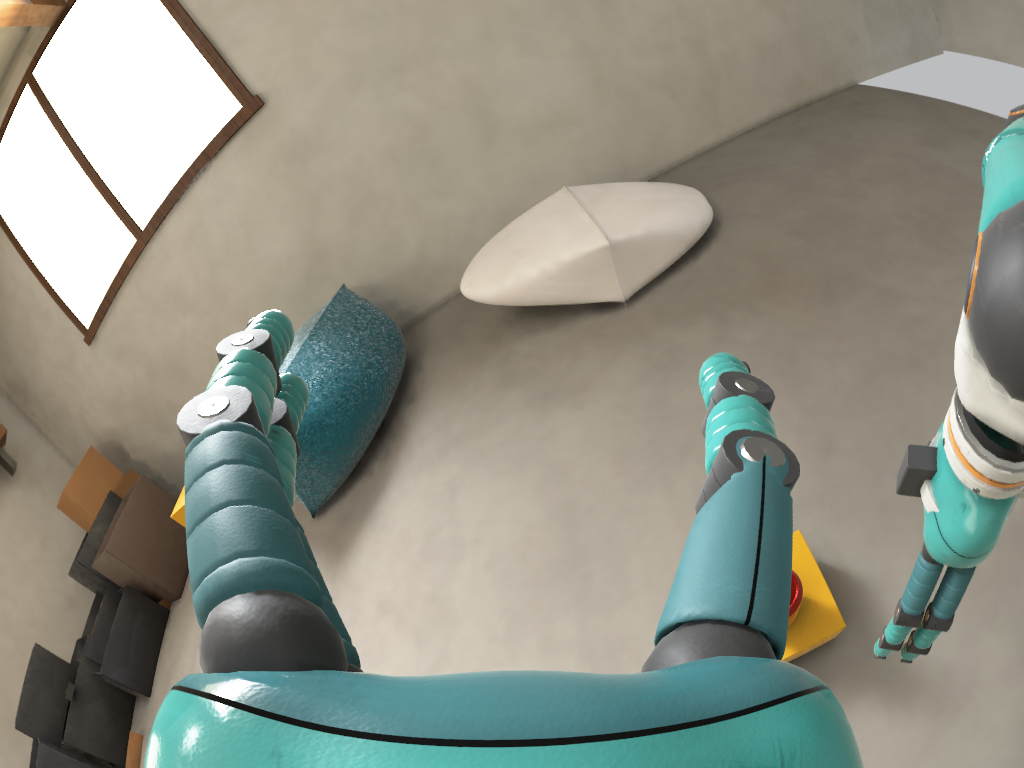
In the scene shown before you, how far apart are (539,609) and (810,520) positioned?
0.508 meters

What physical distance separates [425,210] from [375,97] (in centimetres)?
55.9

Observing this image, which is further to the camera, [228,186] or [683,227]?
[228,186]

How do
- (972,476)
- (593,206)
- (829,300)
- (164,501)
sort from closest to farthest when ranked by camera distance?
(972,476) → (829,300) → (593,206) → (164,501)

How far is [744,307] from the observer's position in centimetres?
91.9

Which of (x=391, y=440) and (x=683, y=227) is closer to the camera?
(x=683, y=227)

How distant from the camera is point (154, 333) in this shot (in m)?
1.736

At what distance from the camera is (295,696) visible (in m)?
0.027

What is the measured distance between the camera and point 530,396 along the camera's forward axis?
1.143 metres

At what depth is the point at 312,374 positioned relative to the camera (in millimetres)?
1281

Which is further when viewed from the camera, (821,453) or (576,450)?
(576,450)

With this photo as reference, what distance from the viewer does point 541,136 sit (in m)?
1.569

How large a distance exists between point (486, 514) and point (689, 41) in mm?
2102

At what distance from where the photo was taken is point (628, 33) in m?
1.306

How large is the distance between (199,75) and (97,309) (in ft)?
4.856

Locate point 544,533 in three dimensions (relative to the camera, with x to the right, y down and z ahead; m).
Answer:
(0.067, 0.307, 0.818)

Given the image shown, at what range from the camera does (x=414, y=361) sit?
5.584 ft

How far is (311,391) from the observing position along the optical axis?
1228 millimetres

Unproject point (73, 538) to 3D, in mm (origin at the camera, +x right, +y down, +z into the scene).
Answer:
(-3560, 1254, 1845)

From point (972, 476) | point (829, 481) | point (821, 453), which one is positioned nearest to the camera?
point (972, 476)

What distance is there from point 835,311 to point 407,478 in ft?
4.026

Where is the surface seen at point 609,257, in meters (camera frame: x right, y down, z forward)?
(0.272, -0.353, 1.103)

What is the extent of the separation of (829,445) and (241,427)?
816 millimetres
